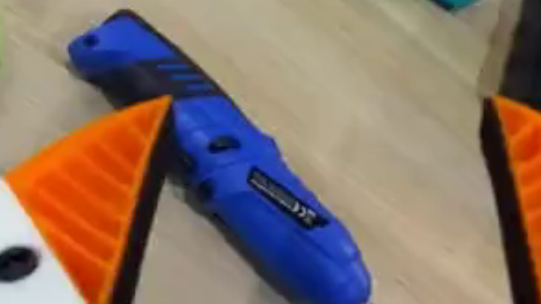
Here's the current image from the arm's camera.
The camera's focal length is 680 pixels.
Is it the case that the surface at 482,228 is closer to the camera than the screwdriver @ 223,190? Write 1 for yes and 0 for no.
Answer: 0
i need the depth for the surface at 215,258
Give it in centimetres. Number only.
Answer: 37.3
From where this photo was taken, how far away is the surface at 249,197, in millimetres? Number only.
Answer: 347
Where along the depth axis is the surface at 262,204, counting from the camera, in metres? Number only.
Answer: 0.349
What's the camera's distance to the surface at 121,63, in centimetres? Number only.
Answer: 34.0
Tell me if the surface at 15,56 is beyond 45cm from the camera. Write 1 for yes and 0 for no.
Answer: 0
